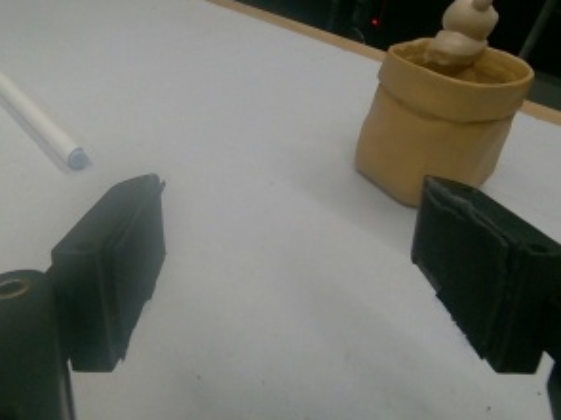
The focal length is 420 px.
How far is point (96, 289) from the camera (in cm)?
6.8
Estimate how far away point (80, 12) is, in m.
0.462
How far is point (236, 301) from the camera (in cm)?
17.5
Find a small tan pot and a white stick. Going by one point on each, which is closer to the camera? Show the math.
Small tan pot: at (436, 122), depth ≈ 20.5 cm
White stick: at (56, 137), depth ≈ 24.4 cm
Comparison: 20.5 < 24.4
Closer: small tan pot
